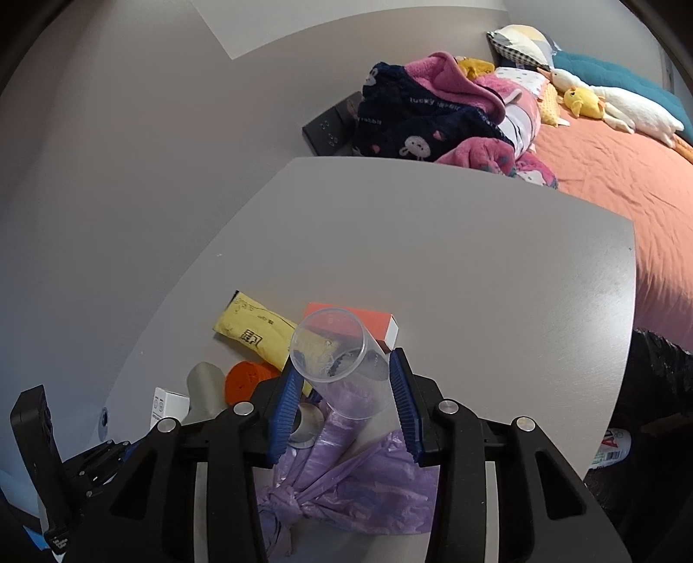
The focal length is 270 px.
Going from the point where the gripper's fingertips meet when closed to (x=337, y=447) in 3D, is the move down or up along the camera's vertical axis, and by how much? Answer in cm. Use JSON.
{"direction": "down", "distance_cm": 5.8}

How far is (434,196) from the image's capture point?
0.235m

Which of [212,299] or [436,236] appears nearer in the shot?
[436,236]

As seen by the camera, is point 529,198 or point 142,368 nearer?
point 529,198

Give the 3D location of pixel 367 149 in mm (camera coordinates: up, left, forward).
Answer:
(263, -37, 440)

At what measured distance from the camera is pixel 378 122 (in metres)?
0.395

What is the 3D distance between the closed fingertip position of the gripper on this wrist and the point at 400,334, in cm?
5.9

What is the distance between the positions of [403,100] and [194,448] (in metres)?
0.480

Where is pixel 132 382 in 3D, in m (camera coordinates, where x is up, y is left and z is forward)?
(-0.133, 0.316, 0.277)

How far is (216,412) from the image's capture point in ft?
0.537

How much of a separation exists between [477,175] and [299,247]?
7.86 inches

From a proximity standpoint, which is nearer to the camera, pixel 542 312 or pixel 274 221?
pixel 542 312

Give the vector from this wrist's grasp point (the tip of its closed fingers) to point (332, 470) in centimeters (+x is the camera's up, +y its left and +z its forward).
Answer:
(-6.9, 1.0, 0.2)

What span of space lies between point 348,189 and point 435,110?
8.59 inches

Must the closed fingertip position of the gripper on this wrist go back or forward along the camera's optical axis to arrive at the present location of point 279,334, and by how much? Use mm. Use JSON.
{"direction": "forward", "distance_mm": 59}

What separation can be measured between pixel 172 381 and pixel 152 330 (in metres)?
0.127

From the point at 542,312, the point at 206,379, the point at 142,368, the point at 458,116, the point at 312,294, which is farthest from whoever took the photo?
the point at 458,116

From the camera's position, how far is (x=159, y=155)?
261 millimetres

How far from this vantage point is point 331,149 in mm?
462

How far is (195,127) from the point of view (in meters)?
0.282

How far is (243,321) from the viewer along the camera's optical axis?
213 millimetres

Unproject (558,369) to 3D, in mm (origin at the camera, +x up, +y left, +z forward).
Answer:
(-47, -127, 117)

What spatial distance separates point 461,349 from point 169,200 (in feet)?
1.294

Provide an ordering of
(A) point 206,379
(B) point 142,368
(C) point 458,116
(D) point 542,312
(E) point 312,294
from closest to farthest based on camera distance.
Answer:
(D) point 542,312, (A) point 206,379, (E) point 312,294, (B) point 142,368, (C) point 458,116

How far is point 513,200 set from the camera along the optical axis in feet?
0.639

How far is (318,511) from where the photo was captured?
11.9cm

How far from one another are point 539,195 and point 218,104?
1.396ft
